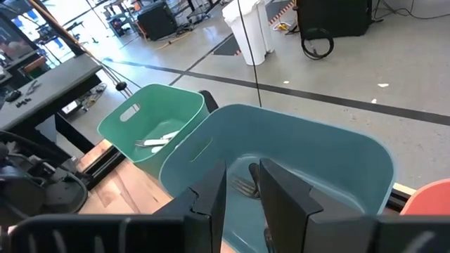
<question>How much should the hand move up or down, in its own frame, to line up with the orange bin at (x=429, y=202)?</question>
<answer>Down 3.1 inches.</answer>
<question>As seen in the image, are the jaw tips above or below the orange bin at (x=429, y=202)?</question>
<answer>Above.</answer>
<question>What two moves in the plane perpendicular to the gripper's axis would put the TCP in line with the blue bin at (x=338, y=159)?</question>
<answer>Right 5.7 inches, down 3.6 inches.</answer>
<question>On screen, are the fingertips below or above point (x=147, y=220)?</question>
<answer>Above.</answer>
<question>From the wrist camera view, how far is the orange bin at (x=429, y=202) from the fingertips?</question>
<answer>Approx. 8.0 inches.</answer>
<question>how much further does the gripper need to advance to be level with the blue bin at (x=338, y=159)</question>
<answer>Approx. 6.9 inches.</answer>
